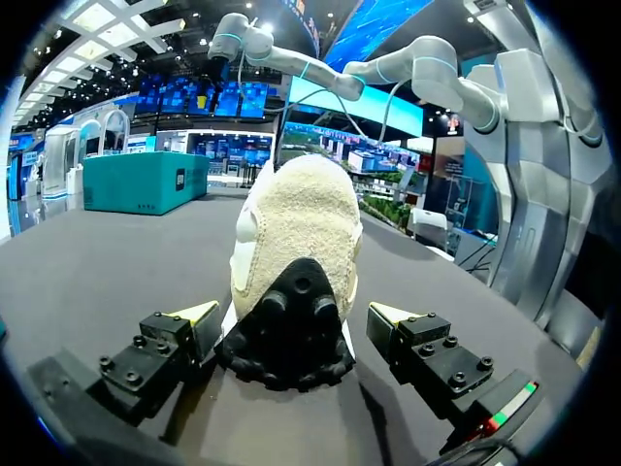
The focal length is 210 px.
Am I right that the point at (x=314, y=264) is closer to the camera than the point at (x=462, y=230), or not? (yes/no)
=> yes
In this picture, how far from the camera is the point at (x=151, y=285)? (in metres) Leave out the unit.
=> 0.157
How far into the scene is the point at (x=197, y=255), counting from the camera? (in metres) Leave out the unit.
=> 0.238
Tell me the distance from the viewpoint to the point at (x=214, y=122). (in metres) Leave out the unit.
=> 4.908
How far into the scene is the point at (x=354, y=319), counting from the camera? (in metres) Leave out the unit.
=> 0.167
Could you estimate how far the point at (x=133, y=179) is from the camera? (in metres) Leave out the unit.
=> 0.324
